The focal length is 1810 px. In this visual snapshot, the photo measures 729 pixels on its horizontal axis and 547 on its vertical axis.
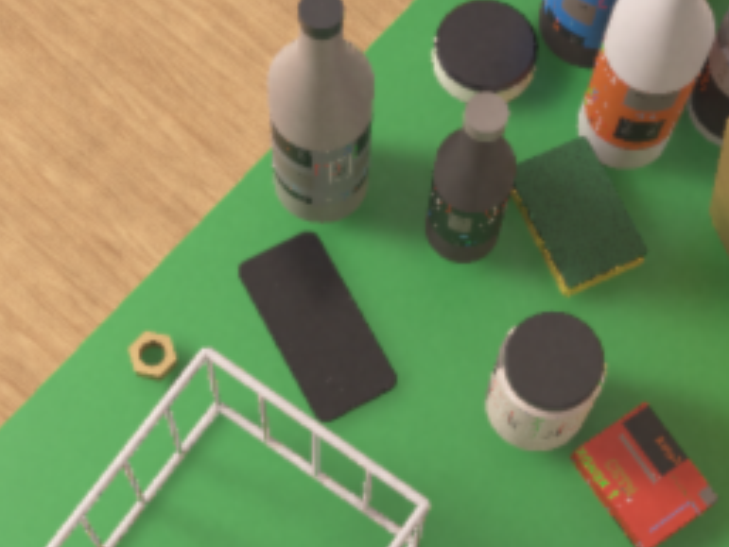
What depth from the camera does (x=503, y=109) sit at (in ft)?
4.037

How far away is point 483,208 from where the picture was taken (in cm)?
132.2

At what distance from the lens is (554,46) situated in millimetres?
1489

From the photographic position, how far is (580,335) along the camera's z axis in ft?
4.227

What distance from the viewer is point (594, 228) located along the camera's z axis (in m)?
1.422

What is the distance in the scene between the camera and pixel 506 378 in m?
1.288

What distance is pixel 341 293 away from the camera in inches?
55.90
